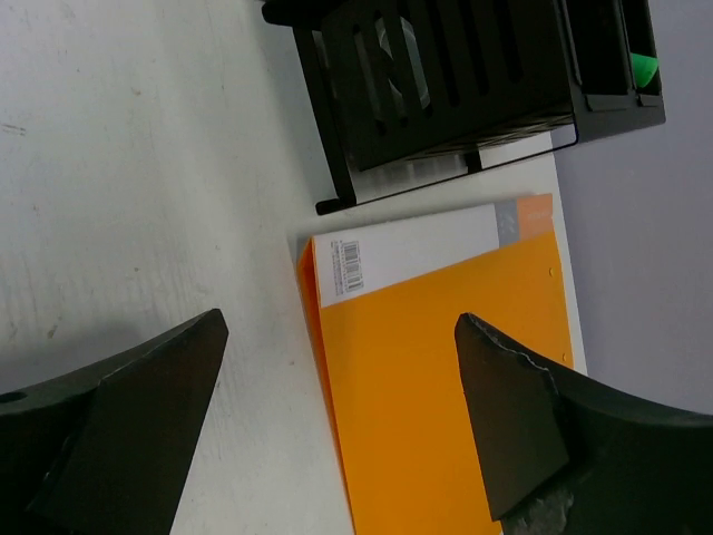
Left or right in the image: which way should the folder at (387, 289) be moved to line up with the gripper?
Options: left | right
left
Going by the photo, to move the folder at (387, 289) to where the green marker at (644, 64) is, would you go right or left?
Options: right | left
right
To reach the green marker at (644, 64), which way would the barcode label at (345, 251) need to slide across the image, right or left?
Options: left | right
right
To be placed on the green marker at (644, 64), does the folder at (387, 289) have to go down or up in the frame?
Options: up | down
up
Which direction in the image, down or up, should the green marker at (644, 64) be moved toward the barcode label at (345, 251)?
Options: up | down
down
